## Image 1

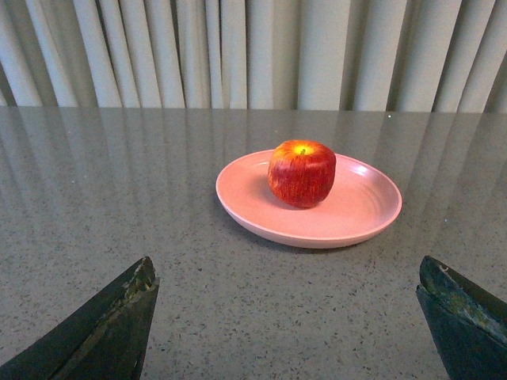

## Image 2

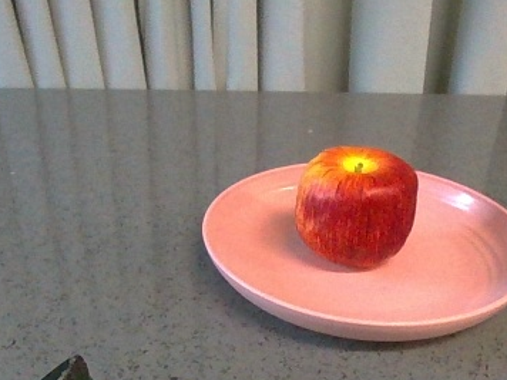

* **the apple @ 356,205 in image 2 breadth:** 6.7cm
